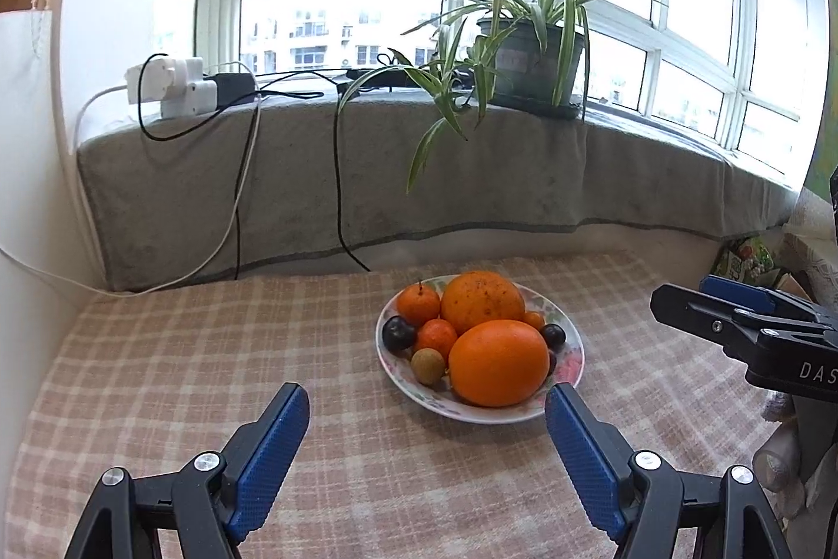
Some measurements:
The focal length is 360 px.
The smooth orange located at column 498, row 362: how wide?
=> 2.9 inches
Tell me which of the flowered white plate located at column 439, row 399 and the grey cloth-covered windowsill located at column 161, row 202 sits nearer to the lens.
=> the flowered white plate
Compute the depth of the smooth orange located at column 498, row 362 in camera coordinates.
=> 9.6 inches
